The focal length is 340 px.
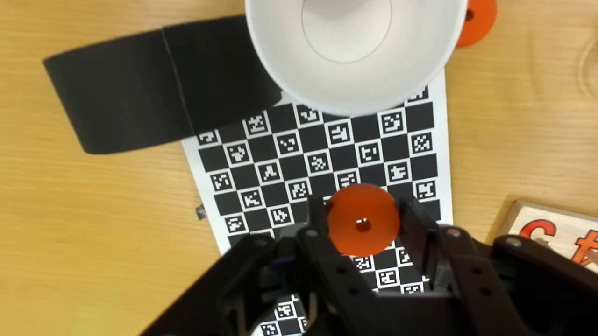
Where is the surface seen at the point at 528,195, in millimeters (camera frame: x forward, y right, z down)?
(275, 182, 20)

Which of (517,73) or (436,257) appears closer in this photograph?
(436,257)

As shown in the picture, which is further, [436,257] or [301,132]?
[301,132]

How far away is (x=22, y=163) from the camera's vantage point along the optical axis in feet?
1.009

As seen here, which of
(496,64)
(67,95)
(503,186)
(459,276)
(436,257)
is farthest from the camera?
(503,186)

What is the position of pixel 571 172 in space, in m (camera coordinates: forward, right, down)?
(0.264, 0.208, 0.002)

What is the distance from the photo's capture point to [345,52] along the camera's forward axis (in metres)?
0.238

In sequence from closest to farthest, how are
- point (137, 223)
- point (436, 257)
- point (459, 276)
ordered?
1. point (459, 276)
2. point (436, 257)
3. point (137, 223)

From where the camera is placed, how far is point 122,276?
0.351 meters

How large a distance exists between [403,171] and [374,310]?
0.201 m

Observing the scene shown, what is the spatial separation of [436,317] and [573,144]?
244mm

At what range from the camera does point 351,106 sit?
6.11 inches

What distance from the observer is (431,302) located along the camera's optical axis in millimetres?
93

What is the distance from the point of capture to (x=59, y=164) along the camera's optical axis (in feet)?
0.999

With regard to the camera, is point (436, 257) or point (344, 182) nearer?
point (436, 257)

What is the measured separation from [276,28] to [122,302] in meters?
0.338

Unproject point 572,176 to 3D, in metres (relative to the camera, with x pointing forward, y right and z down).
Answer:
(0.265, 0.210, 0.005)

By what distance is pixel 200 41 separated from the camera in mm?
151

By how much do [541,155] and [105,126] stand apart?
0.955 ft

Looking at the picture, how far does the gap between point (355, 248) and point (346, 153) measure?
110 millimetres

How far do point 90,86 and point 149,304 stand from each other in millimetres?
286

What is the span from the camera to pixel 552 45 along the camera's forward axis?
230mm

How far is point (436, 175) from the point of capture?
268mm
